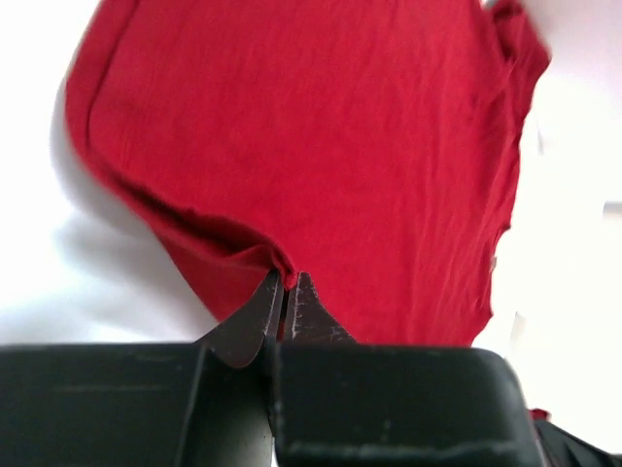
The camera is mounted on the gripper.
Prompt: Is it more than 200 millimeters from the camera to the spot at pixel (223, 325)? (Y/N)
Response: N

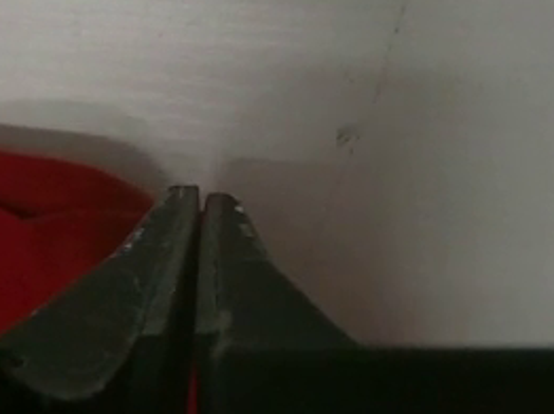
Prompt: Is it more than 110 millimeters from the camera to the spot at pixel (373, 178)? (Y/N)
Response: Y

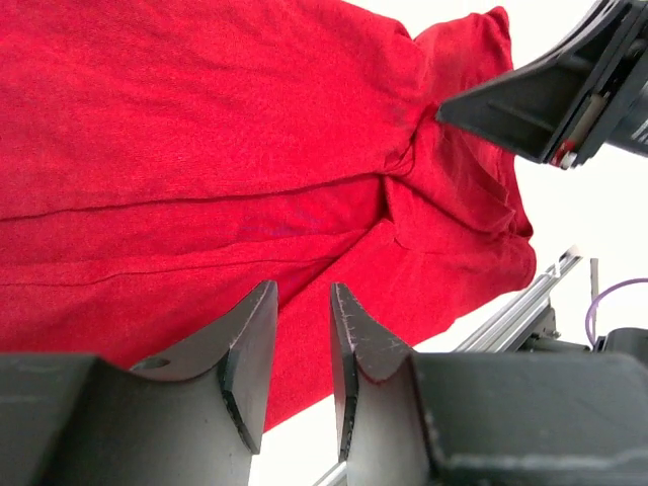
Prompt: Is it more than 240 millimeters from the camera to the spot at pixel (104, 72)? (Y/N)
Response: N

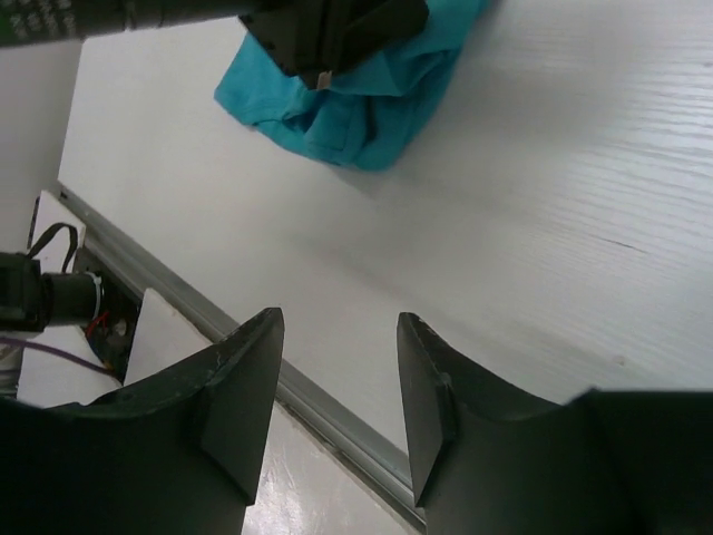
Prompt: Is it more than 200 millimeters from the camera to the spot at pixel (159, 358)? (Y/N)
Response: Y

